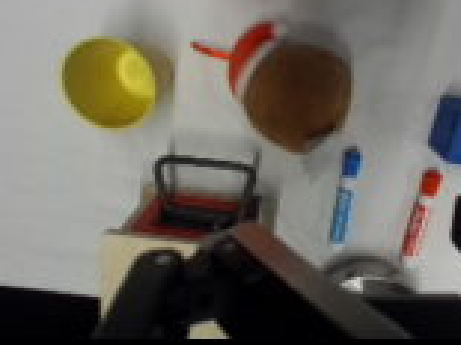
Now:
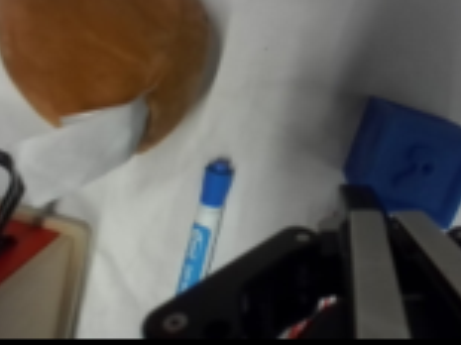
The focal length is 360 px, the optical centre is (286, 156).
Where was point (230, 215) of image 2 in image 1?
[360, 181]
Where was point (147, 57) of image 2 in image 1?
[336, 103]
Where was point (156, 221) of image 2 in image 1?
[314, 191]
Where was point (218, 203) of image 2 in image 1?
[353, 175]
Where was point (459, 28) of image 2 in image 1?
out of view
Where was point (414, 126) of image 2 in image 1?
out of view
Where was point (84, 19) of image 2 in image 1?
[307, 90]
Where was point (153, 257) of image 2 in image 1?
[313, 213]
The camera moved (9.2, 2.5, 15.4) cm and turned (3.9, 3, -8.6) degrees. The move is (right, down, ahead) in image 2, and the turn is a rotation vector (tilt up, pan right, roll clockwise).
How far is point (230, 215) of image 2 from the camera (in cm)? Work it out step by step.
Match in image 1: (360, 181)
Lens distortion: small
Without the rotation = (360, 181) rotated by (-3.9, -3, 8.6) degrees = (335, 215)
Parallax in x = 335 - 230 = 105 px
Pixels from centre = 335 - 286 = 49 px
Depth = (focal length × move right - pixels from centre × move ahead) / parallax = (360 × 9.2 - 49 × 15.4) / 105 = (3312 - 754.6) / 105 = 2557.4 / 105 = 24.4 cm
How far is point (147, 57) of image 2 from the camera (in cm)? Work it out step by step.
Match in image 1: (336, 103)
Lens distortion: small
Without the rotation = (336, 103) rotated by (-3.9, -3, 8.6) degrees = (322, 135)
Parallax in x = 322 - 147 = 175 px
Pixels from centre = 322 - 286 = 36 px
Depth = (focal length × move right - pixels from centre × move ahead) / parallax = (360 × 9.2 - 36 × 15.4) / 175 = (3312 - 554.4) / 175 = 2757.6 / 175 = 15.8 cm
